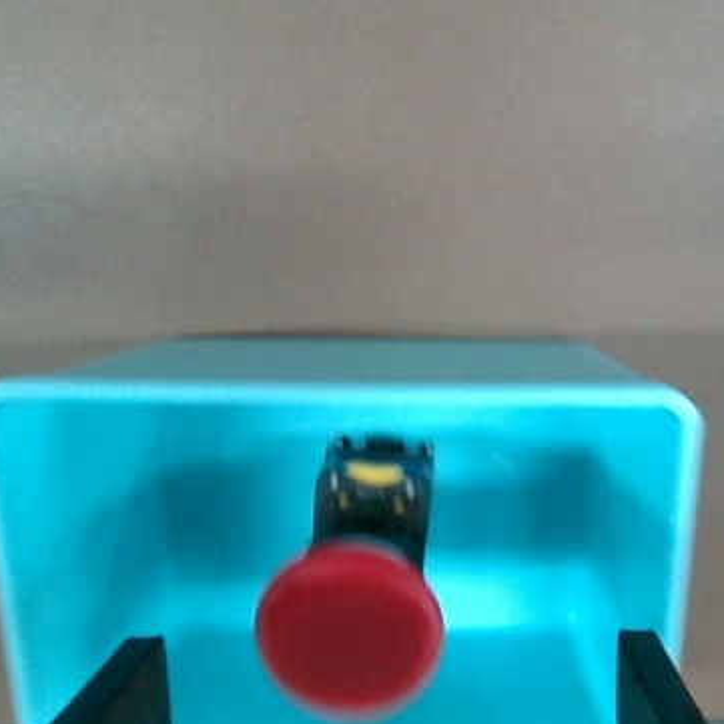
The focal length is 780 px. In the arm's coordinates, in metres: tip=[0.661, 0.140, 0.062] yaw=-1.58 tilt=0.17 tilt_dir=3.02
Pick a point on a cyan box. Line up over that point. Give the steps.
Cyan box: pixel (147, 472)
Going straight down, the gripper lands at: (396, 653)
Offset right in the image: about -0.074 m
Offset up in the image: about 0.017 m
Image right, in the arm's axes = (cos(yaw), sin(yaw)) = (cos(-1.58), sin(-1.58)) = (-0.009, -1.000)
Image up, in the arm's axes = (-sin(yaw), cos(yaw)) = (1.000, -0.009)
Move = offset right * image right + offset up * image up = -0.074 * (-0.009, -1.000) + 0.017 * (1.000, -0.009) = (0.018, 0.074) m
New position = tip + move = (0.661, 0.140) + (0.018, 0.074) = (0.679, 0.214) m
Distance to move = sqrt(0.018^2 + 0.074^2) = 0.076 m
Lined up already (within 0.02 m)? 0.076 >= 0.02, so no
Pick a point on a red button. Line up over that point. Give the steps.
Red button: pixel (347, 616)
Going straight down, the gripper lands at: (396, 653)
Offset right in the image: about -0.008 m
Offset up in the image: about 0.015 m
Image right, in the arm's axes = (cos(yaw), sin(yaw)) = (cos(-1.58), sin(-1.58)) = (-0.009, -1.000)
Image up, in the arm's axes = (-sin(yaw), cos(yaw)) = (1.000, -0.009)
Move = offset right * image right + offset up * image up = -0.008 * (-0.009, -1.000) + 0.015 * (1.000, -0.009) = (0.015, 0.008) m
New position = tip + move = (0.661, 0.140) + (0.015, 0.008) = (0.676, 0.148) m
Distance to move = sqrt(0.015^2 + 0.008^2) = 0.017 m
Lined up already (within 0.02 m)? 0.017 < 0.02, so yes
